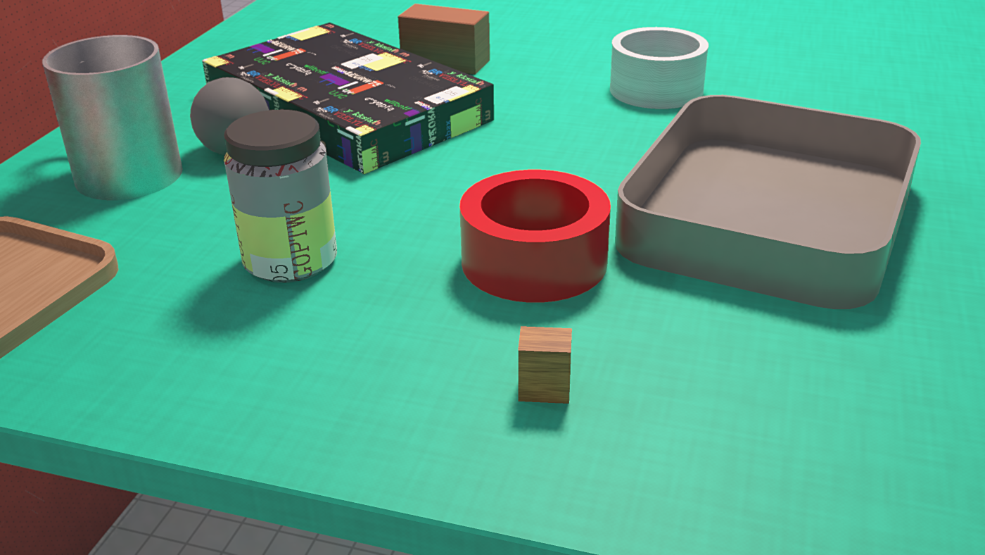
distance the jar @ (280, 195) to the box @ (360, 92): 264 millimetres
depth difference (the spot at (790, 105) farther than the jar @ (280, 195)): 182 millimetres
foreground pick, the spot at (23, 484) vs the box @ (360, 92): The box @ (360, 92)
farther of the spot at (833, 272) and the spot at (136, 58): The spot at (136, 58)
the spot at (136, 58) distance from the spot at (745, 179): 514 millimetres
